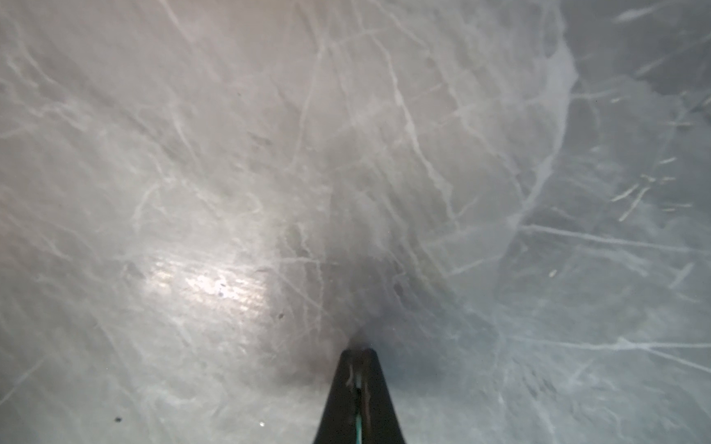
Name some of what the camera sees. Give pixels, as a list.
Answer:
- cable [358,428]

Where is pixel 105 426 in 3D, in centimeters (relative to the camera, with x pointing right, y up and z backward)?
(-8.8, -6.7, -10.2)

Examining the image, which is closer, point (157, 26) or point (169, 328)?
point (157, 26)

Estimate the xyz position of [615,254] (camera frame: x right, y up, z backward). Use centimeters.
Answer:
(9.1, -1.0, -9.5)

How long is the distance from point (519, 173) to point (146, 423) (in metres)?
0.151

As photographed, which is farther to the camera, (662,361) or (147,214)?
(662,361)

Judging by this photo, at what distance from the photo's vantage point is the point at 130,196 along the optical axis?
0.270ft

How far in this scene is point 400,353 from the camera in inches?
3.97

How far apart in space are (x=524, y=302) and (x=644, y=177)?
0.180 feet

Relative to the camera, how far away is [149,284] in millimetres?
90

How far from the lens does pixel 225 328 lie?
0.095 m

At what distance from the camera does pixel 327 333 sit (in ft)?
0.319

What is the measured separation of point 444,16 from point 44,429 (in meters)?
0.182

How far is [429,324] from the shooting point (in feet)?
0.323

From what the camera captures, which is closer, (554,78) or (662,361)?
(554,78)

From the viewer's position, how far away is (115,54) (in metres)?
0.072

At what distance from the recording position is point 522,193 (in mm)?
88

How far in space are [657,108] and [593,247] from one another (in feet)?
0.146
